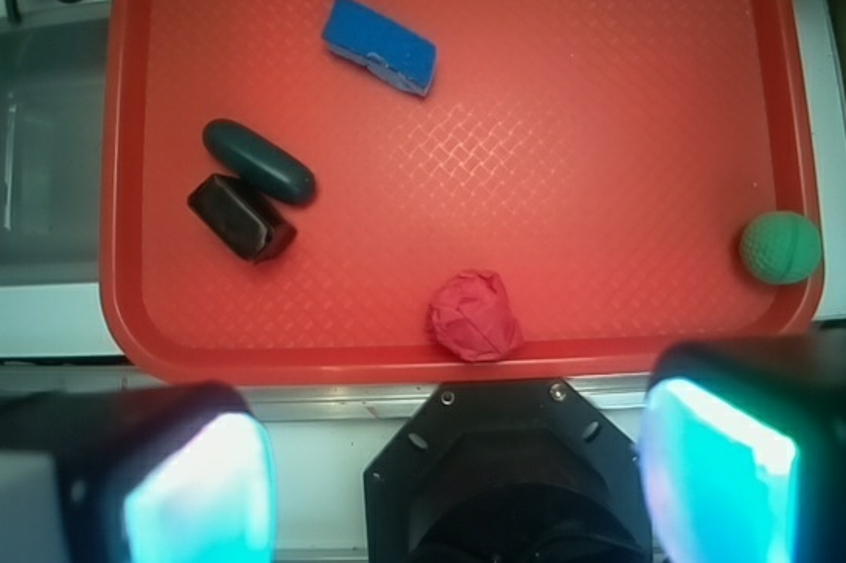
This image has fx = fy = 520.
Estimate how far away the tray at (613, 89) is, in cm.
30.5
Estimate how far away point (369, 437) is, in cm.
29.2
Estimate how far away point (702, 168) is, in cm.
30.5
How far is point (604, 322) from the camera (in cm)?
29.5
